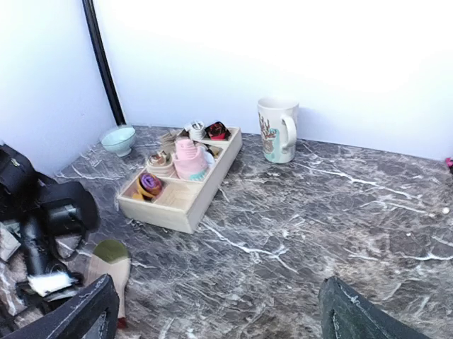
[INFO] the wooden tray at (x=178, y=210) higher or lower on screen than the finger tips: higher
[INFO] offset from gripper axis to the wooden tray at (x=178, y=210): left 0.068 m / down 0.138 m
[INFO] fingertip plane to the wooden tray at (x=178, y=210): 0.259 m
